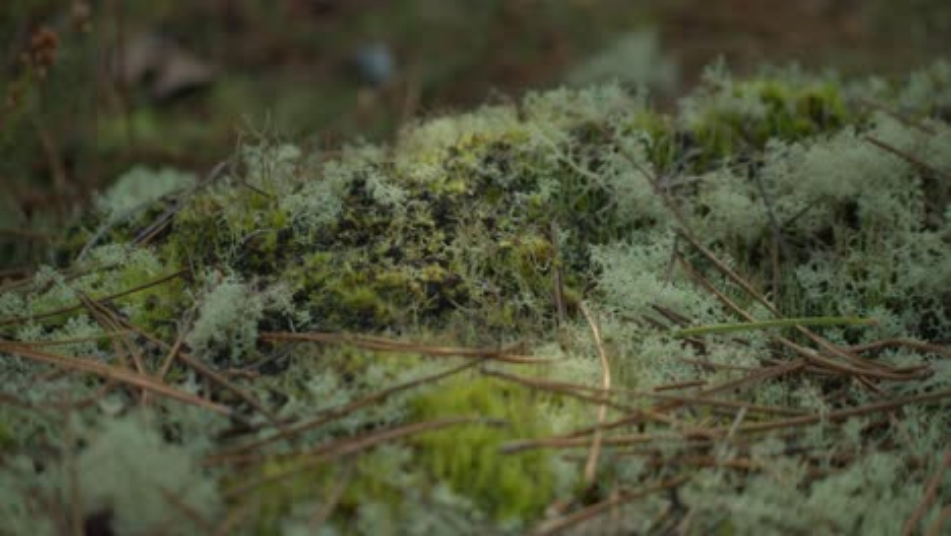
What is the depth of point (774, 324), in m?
0.659
